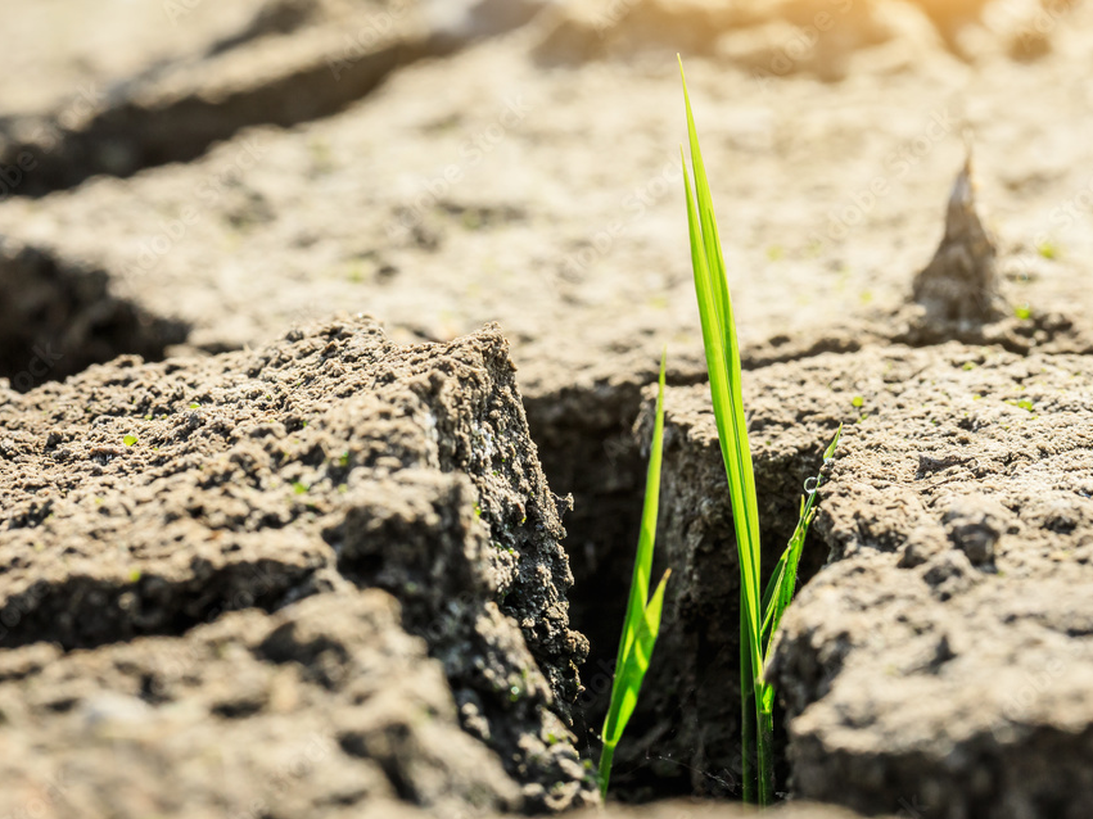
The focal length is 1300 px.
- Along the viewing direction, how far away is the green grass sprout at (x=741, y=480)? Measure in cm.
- 18.8 centimeters
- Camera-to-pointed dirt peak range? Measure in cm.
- 24.6 centimeters
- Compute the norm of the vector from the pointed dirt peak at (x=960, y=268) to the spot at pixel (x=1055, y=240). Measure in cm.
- 3.6 centimeters
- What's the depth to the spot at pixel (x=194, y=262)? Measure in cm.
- 29.1 centimeters
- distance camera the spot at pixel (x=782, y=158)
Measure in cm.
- 31.8 centimeters
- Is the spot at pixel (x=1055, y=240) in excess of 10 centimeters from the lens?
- yes
